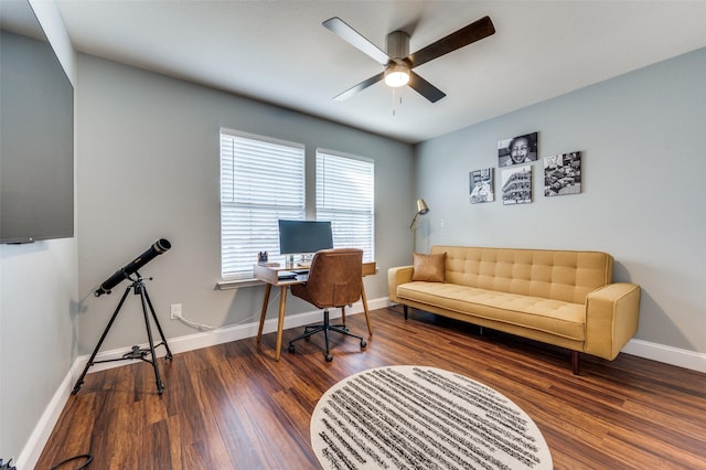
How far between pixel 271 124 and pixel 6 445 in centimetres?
283

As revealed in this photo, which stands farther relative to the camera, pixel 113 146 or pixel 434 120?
pixel 434 120

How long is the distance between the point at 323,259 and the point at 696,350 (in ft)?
9.81

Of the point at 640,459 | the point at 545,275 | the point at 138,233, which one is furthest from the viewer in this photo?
the point at 545,275

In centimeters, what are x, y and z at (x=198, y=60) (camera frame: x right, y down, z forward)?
(-124, -140, 225)

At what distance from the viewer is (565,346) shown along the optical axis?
214cm

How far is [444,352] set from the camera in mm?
2516

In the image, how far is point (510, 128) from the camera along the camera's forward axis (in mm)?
3264

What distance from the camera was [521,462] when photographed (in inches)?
51.0

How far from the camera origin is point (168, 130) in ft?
8.13

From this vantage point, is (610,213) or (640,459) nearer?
(640,459)

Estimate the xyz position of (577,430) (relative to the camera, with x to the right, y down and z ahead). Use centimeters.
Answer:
(121, 105, 151)

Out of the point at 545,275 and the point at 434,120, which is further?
the point at 434,120

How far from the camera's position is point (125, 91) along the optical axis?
90.5 inches

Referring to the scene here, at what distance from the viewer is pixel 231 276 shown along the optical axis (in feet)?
9.16

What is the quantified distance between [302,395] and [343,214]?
226 centimetres

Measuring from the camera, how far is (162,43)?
80.9 inches

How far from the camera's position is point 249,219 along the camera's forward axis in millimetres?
2928

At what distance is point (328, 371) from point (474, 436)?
108cm

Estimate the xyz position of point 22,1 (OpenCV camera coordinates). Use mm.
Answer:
(-1216, -858, 1035)

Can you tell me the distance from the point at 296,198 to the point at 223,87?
1.26 m

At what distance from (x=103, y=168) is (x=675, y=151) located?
4570 millimetres

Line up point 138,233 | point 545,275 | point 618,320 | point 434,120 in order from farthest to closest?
1. point 434,120
2. point 545,275
3. point 138,233
4. point 618,320
